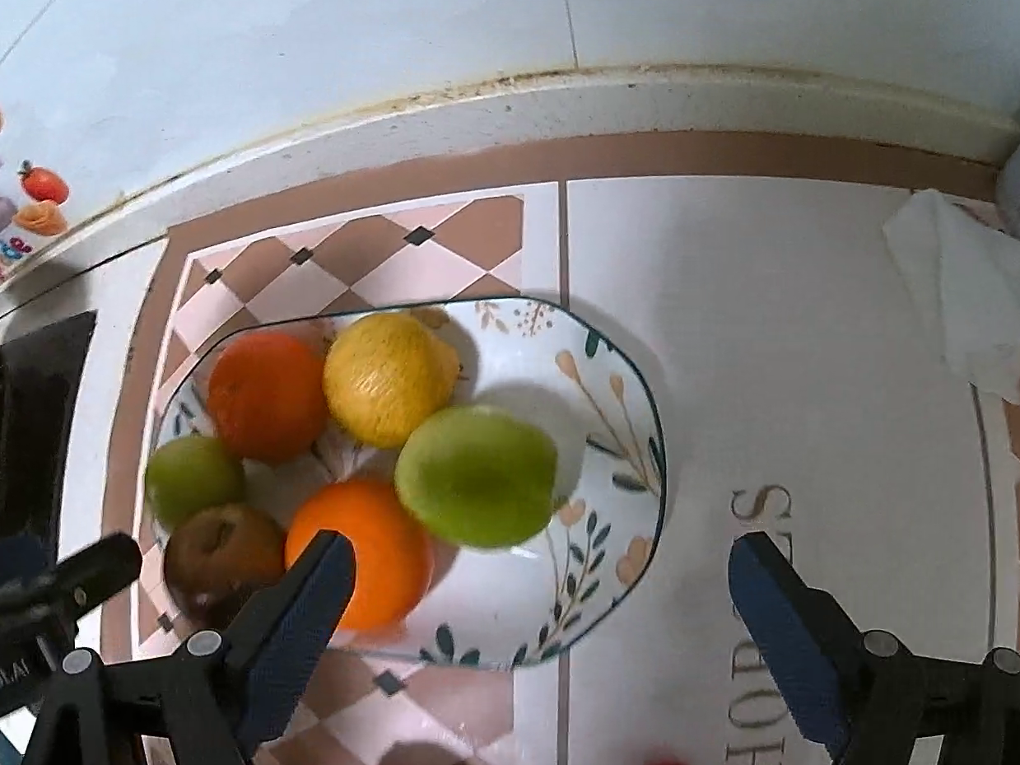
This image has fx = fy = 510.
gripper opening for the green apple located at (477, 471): 5.7 centimeters
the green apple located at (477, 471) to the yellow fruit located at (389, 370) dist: 5.3 centimeters
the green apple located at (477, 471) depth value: 17.2 centimeters
